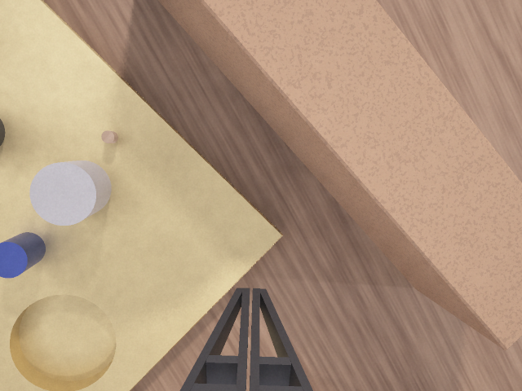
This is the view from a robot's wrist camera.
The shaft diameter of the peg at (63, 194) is 24 mm.
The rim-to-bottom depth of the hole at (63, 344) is 10 mm.
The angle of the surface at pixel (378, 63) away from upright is 90°.
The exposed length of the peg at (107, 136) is 8 mm.
